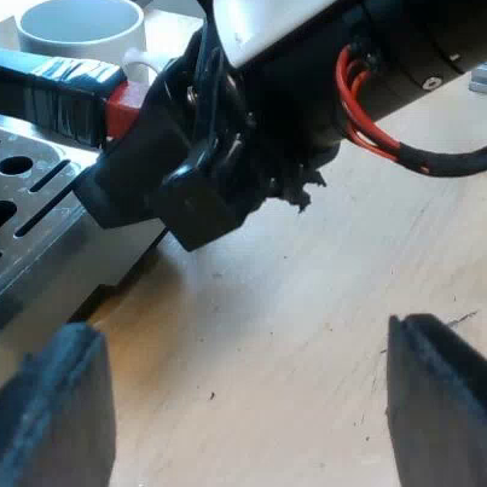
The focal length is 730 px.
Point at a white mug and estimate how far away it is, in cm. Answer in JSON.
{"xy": [97, 27], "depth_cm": 50.5}
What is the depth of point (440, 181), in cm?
48.8
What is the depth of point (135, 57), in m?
0.46
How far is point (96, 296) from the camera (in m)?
0.40
